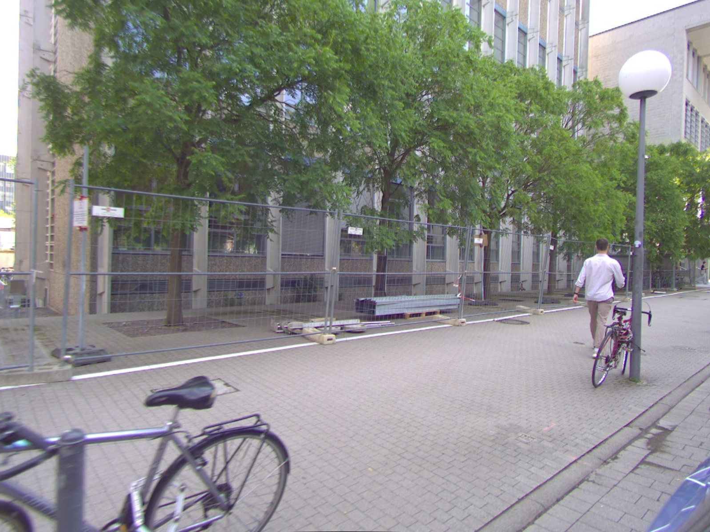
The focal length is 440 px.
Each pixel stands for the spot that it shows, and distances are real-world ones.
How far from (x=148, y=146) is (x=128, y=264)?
672 cm

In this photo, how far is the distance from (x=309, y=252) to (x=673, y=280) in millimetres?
21615

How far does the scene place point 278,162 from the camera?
27.2 ft

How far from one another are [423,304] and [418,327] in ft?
5.47

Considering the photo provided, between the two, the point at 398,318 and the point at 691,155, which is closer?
the point at 398,318

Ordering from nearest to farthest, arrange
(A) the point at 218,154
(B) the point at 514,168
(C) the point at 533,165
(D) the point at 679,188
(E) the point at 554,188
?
(A) the point at 218,154, (E) the point at 554,188, (B) the point at 514,168, (C) the point at 533,165, (D) the point at 679,188

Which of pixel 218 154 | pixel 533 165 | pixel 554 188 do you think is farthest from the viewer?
pixel 533 165

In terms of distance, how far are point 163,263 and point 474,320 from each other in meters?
9.27

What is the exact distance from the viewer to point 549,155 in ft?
43.8

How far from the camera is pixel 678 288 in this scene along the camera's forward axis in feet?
77.7

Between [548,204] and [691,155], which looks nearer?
[548,204]

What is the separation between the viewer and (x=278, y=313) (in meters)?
10.1

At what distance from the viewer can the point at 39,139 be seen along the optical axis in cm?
637

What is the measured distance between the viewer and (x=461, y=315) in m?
10.4

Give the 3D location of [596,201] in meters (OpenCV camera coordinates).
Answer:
(7.56, -1.94, 13.94)

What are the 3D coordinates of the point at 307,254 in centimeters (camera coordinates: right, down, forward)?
(-184, -42, 1690)

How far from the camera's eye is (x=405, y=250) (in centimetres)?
2143

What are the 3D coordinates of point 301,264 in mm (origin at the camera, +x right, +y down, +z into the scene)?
(-2032, -64, 16772)

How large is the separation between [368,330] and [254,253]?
28.2 feet

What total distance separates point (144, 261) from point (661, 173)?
21712 mm

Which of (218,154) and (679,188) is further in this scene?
(679,188)

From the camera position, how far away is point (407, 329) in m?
8.17

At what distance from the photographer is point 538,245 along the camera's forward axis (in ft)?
99.3
